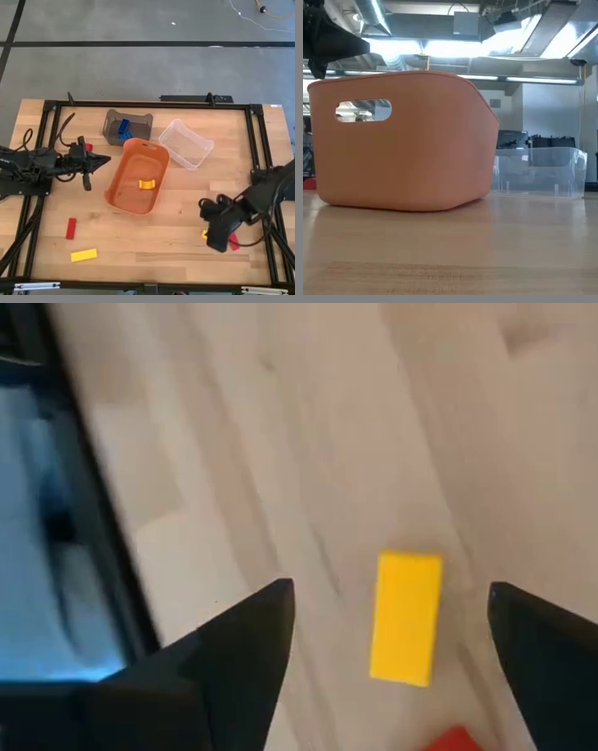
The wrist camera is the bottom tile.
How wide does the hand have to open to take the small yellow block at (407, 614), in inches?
Approx. 1.2 in.
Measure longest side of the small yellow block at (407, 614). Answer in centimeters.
Approx. 6.2 cm.
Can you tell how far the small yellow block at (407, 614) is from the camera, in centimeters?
Approx. 19.0 cm.
